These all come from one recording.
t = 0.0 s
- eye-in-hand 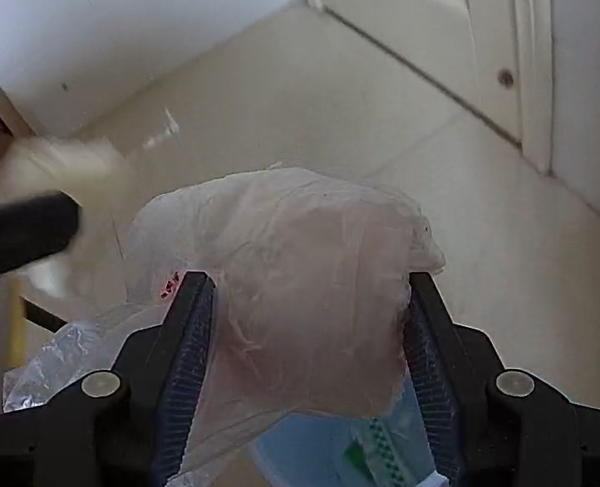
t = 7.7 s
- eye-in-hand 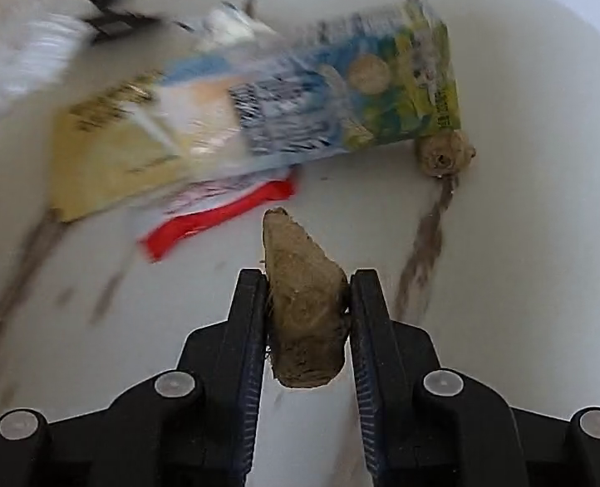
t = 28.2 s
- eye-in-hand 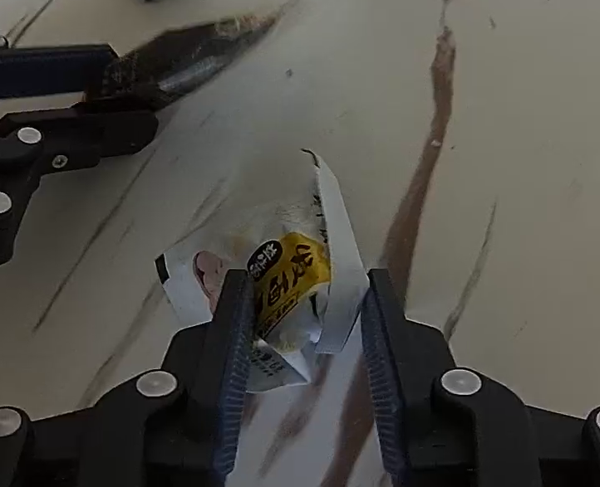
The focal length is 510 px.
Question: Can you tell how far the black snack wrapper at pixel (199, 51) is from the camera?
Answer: 17.3 centimeters.

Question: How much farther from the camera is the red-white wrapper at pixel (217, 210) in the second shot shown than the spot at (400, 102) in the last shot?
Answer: 5.4 centimeters.

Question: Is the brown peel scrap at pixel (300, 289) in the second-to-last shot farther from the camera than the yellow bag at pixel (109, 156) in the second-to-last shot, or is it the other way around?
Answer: The yellow bag.

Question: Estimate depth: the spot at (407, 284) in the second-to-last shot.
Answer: 18.1 centimeters.

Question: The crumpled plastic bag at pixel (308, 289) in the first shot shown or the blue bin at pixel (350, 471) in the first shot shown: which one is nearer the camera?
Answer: The crumpled plastic bag.

